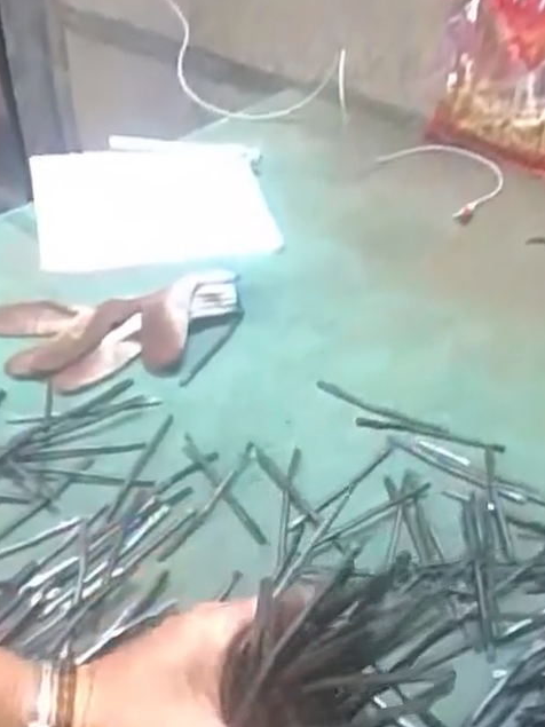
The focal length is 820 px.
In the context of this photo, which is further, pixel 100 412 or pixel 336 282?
pixel 336 282

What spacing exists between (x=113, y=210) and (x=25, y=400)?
37.4cm

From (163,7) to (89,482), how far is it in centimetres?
84.5

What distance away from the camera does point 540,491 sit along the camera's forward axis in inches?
19.30

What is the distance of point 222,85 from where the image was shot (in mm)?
1141

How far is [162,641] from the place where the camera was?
0.976 ft

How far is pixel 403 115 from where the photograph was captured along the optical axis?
3.074 ft

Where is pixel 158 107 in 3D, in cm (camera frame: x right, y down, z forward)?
(-17.0, -38.0, 130.8)

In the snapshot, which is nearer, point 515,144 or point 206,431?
point 206,431

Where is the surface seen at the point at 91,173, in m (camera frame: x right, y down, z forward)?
(-0.175, -0.181, 0.838)

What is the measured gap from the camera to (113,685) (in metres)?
0.284

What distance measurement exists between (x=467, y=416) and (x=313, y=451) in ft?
0.350

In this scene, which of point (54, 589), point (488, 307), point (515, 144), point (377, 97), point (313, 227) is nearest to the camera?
point (54, 589)

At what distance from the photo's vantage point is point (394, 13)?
938 mm

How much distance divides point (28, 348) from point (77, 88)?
2.935ft

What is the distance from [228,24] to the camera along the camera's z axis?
3.680 ft

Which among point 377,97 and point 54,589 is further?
point 377,97

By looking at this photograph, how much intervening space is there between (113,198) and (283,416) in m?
0.416

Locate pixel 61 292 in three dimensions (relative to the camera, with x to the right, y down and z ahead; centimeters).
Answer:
(-15.8, -5.1, 63.5)

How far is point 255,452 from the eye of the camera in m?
0.512

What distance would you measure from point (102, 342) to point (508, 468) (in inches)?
11.52

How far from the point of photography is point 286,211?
2.563ft

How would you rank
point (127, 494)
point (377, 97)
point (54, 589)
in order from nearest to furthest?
point (54, 589) → point (127, 494) → point (377, 97)
